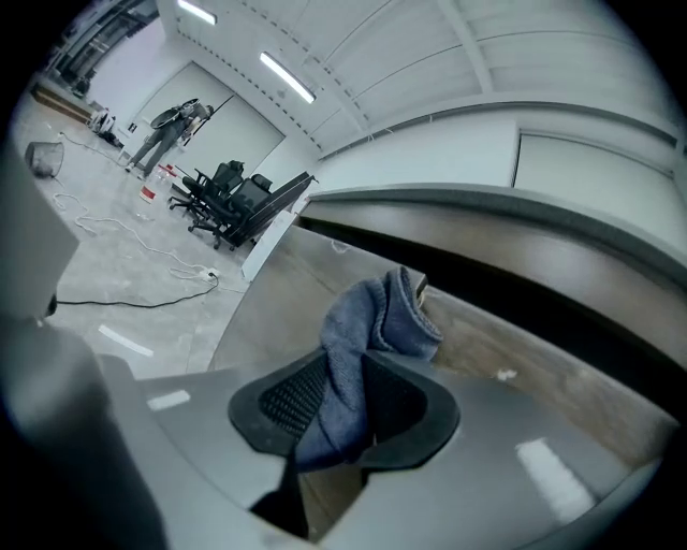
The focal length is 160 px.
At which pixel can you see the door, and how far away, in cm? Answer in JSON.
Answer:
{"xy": [269, 291], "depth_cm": 29.0}

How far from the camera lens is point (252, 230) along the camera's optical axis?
7.443ft

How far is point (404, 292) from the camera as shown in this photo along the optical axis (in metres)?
0.102

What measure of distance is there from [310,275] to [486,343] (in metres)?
0.205

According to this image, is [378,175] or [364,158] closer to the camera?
[378,175]

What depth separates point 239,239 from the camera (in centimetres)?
218.5

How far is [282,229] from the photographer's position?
1561mm

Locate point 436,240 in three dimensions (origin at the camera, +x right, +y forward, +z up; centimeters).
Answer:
(7.2, 12.3, 2.6)

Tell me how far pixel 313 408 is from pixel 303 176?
115.38 inches

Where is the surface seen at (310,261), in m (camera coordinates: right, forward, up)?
(-0.058, 0.242, 0.015)

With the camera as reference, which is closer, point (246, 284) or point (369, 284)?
point (369, 284)

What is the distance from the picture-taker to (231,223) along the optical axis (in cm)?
170.7

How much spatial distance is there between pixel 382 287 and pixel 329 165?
3.283 metres

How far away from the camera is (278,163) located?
298.7 cm

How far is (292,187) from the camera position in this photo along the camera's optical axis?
2.332 m

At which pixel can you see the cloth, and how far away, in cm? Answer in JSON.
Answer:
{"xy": [370, 323], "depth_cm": 10.5}

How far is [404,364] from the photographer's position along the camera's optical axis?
0.255 ft

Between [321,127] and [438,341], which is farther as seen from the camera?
[321,127]

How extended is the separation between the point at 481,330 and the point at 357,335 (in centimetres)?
7.7
